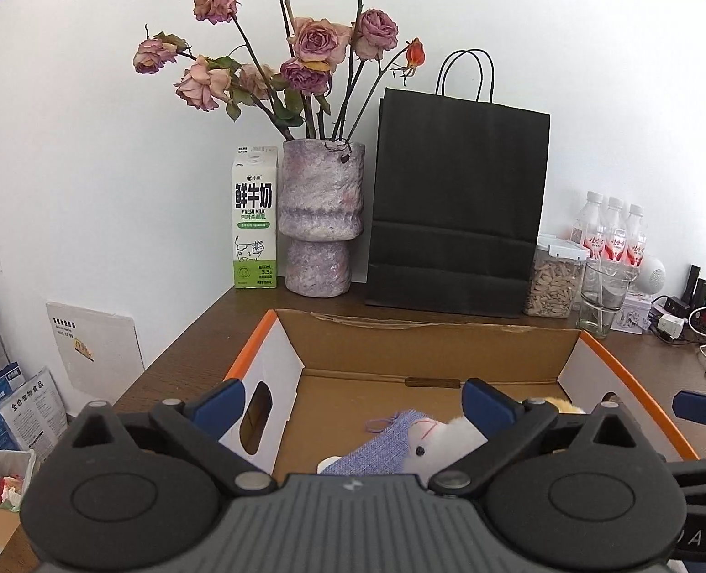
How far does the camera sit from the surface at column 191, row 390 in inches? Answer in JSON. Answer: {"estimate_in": 11.9}
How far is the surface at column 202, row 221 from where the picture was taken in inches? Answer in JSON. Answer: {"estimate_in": 24.8}
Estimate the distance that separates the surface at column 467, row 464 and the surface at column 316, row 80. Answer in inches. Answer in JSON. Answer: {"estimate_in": 16.6}
